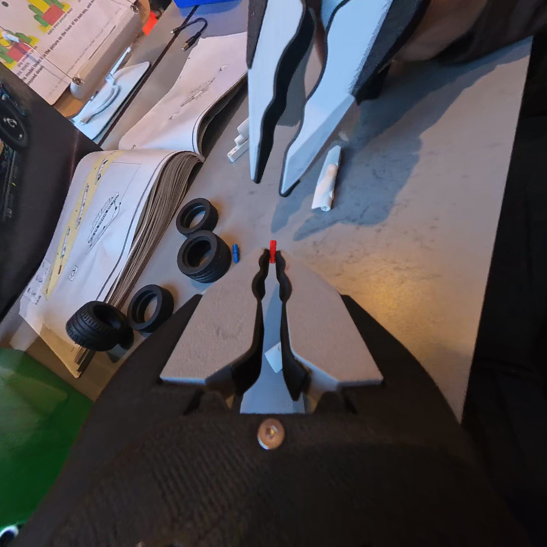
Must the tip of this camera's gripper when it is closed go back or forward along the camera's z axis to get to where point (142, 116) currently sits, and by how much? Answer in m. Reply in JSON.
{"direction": "forward", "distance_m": 0.257}

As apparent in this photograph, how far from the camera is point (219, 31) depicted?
41.7 centimetres

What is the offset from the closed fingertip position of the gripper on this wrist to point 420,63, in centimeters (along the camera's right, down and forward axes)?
(13.2, -17.3, 5.3)

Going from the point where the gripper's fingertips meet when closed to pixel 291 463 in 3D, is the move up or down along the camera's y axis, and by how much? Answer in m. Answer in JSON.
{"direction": "down", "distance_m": 0.053}

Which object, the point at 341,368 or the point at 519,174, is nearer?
the point at 341,368

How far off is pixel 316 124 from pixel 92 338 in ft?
0.748

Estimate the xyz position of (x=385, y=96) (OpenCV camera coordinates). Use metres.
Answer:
(0.101, -0.159, 0.207)

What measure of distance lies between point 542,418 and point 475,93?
0.244m

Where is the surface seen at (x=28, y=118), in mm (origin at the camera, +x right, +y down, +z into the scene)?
(-314, -199, 294)

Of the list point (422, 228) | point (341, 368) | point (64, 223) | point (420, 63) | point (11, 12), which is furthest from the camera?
point (11, 12)

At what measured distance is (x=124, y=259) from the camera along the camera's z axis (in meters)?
0.234

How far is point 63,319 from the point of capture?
0.244 metres

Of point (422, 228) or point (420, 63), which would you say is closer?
point (422, 228)

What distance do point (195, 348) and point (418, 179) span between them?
18.4 centimetres

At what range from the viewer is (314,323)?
83 millimetres

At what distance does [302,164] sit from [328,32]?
0.207 ft

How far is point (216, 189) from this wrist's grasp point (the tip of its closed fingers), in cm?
13.9

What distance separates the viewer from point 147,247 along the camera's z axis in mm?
244

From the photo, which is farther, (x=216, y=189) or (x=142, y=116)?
(x=142, y=116)

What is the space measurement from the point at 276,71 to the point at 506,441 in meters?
0.299

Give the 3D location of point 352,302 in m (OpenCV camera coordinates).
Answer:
(0.032, 0.012, 0.092)

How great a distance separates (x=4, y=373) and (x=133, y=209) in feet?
0.580

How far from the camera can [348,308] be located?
8.9 cm

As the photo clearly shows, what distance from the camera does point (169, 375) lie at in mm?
65

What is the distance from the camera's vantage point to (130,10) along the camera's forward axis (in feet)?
1.347

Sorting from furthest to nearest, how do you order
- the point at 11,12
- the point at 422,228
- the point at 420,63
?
the point at 11,12 → the point at 420,63 → the point at 422,228

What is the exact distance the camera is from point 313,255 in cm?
17.6
